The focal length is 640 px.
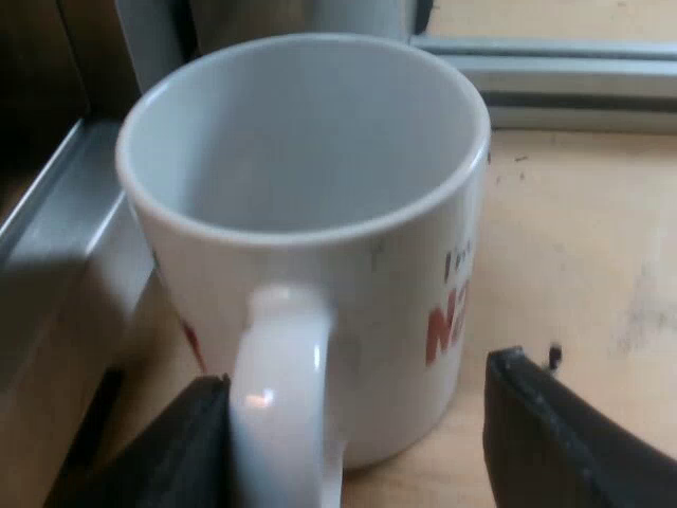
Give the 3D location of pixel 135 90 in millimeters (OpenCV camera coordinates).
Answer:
(-70, -58, 214)

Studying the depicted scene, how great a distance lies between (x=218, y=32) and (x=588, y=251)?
0.159 metres

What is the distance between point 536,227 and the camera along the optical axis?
25.3 centimetres

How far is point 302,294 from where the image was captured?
0.125 m

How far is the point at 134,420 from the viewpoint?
200mm

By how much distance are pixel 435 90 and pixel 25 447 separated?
133 mm

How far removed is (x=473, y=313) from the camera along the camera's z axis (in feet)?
0.733

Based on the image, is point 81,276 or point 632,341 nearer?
point 81,276

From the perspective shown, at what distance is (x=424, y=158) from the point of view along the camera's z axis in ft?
0.551

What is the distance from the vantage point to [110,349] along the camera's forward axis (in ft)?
0.635

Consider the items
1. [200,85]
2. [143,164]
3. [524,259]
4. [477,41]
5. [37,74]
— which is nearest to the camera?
[143,164]

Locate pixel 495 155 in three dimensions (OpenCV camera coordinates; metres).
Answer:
(0.065, -0.049, 0.285)

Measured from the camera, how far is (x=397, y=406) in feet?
0.549

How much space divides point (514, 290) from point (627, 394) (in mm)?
51

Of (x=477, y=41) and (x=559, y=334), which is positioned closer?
(x=559, y=334)

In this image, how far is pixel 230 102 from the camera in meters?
0.170

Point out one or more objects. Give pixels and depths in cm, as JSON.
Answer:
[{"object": "mug", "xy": [317, 180], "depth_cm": 19.3}, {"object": "handle", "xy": [277, 392], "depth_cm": 10.8}]

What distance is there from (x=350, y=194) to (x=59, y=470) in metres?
0.110
